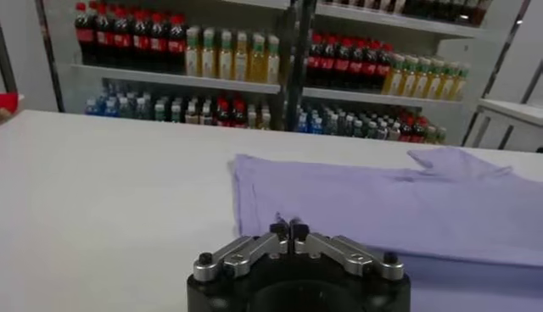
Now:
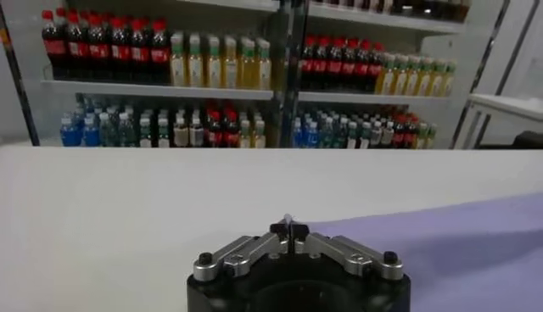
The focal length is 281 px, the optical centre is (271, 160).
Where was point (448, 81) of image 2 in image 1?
[460, 86]
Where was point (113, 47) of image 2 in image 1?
[134, 37]
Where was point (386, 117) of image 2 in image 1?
[394, 118]
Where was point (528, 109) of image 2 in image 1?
[534, 117]
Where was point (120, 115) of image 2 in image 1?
[138, 100]
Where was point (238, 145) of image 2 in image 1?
hidden
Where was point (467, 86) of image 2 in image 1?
[479, 92]
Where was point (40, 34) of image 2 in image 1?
[73, 23]
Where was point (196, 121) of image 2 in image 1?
[206, 110]
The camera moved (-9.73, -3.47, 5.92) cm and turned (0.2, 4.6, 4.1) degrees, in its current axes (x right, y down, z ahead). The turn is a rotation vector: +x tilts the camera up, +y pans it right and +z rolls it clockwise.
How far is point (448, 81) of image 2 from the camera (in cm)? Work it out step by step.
In image 1: (460, 86)
Lens distortion: small
Corrected for the turn = (460, 86) rotated by (-0.2, -4.6, -4.1) degrees = (423, 79)
Disparity in x = 423 − 448 = -25 px
Pixels from centre = 423 − 271 = 152 px
Depth = (focal length × move right − pixels from centre × move ahead) ÷ disparity = (281 × (-9.73) − 152 × 5.92) ÷ (-25) = (-2734.13 − 899.84) ÷ (-25) = -3633.97 ÷ (-25) = 145.4 cm
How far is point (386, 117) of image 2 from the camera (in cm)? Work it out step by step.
In image 1: (394, 118)
Lens distortion: small
Corrected for the turn = (394, 118) rotated by (-0.2, -4.6, -4.1) degrees = (365, 113)
Disparity in x = 365 − 386 = -21 px
Pixels from centre = 365 − 271 = 94 px
Depth = (focal length × move right − pixels from centre × move ahead) ÷ disparity = (281 × (-9.73) − 94 × 5.92) ÷ (-21) = (-2734.13 − 556.48) ÷ (-21) = -3290.61 ÷ (-21) = 156.7 cm
